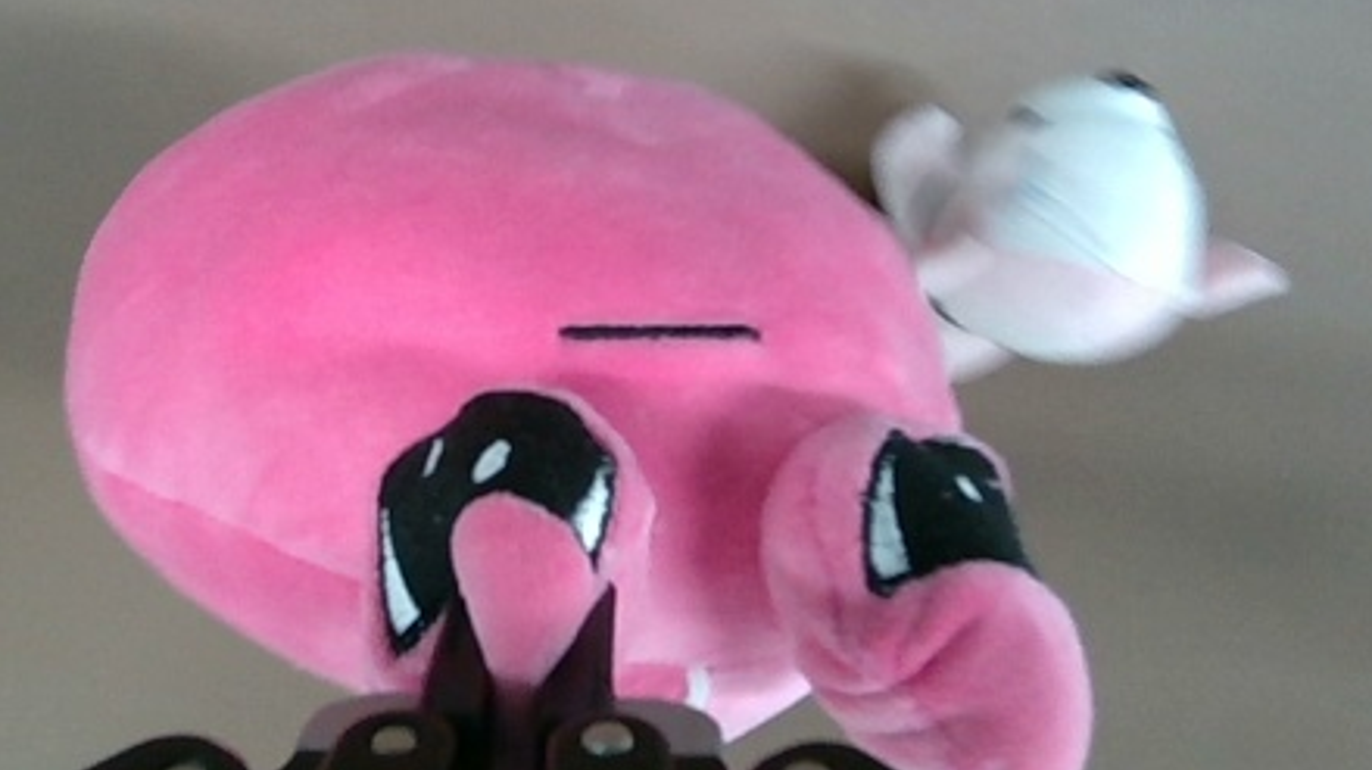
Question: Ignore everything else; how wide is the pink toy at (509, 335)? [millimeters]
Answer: 150 mm

